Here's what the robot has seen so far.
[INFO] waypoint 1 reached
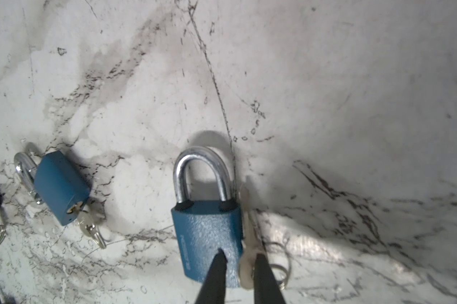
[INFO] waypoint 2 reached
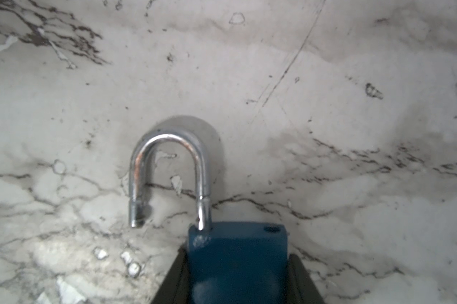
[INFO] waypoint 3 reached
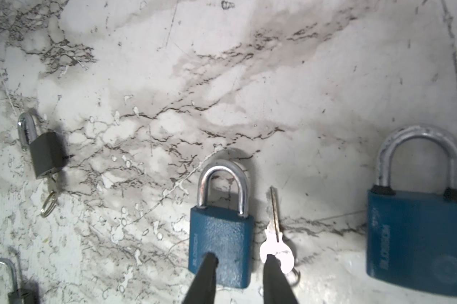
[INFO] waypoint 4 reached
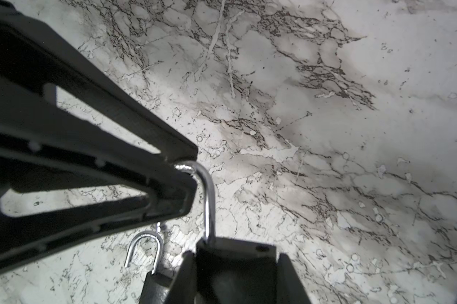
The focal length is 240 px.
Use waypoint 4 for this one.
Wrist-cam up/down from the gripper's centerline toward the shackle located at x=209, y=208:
Up
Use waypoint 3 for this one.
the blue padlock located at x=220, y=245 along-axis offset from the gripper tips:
1 in
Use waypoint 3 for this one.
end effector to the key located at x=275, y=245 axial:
1 in
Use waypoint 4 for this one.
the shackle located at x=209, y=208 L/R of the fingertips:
Left
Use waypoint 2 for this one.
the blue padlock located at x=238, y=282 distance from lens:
3 in
